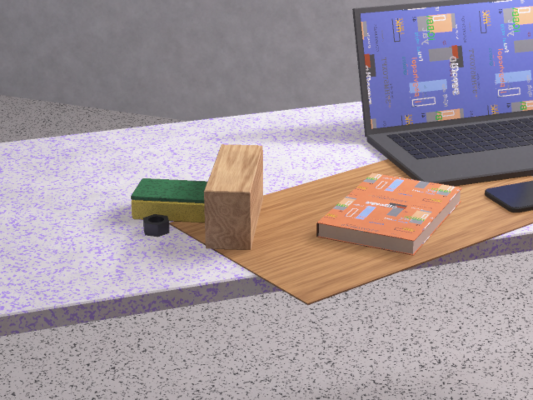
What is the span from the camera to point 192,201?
1594 millimetres

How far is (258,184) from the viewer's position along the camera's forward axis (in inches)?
63.12

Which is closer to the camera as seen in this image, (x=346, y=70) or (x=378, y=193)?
(x=378, y=193)

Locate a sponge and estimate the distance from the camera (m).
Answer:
[169, 199], 1.598 m

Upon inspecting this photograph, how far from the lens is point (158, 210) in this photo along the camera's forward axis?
160.6 cm

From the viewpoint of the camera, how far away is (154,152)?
186.3cm

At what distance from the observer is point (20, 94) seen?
4.70m

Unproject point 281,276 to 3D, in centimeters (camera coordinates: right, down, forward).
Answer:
(1.7, 9.1, 145.7)

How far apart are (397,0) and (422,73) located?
82.63 inches

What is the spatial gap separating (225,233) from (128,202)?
0.700 feet

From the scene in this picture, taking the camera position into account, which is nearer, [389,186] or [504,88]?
[389,186]

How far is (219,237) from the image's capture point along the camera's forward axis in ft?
4.99

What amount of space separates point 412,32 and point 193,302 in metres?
0.67

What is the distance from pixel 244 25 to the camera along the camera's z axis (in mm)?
4205

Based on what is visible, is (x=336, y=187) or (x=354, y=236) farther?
(x=336, y=187)

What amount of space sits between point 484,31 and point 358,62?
21.8 centimetres

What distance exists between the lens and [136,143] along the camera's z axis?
189.8 cm

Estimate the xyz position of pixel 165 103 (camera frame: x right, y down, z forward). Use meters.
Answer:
(-0.369, -0.351, 4.450)

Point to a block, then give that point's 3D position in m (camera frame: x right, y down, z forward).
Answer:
[234,197], at (-0.039, -0.003, 1.499)
